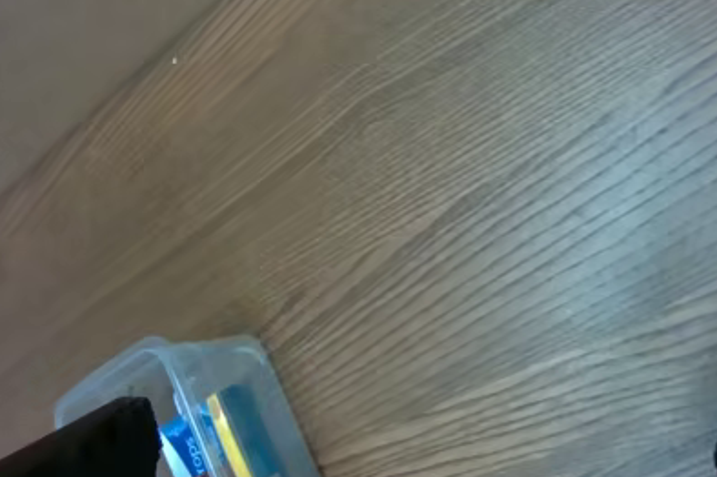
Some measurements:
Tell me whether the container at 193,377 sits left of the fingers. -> yes
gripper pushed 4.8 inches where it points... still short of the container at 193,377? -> yes
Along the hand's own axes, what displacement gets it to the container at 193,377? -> 6.3 inches to the left / 7.6 inches down / 9.5 inches forward
